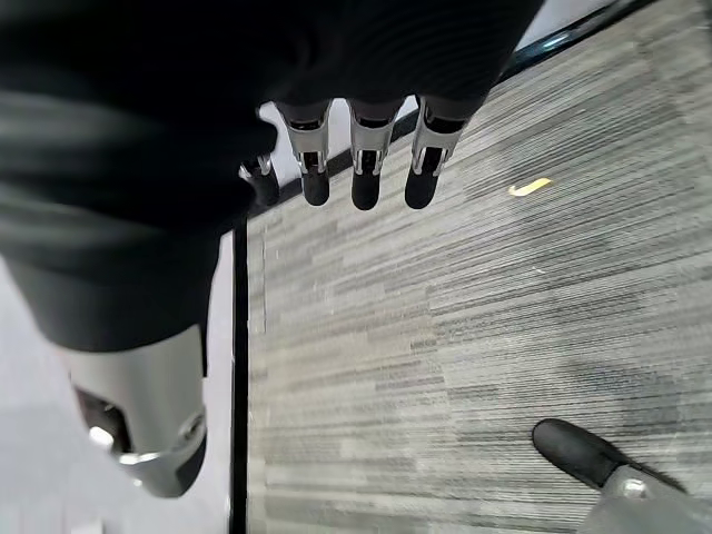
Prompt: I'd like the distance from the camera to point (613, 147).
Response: Roughly 579 mm.

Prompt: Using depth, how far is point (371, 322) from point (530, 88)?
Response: Roughly 554 mm.

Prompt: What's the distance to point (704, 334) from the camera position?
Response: Roughly 472 mm.

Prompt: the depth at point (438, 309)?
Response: Roughly 688 mm.

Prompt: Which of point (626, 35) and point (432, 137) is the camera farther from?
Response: Point (626, 35).

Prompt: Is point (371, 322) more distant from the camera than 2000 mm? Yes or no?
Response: No.

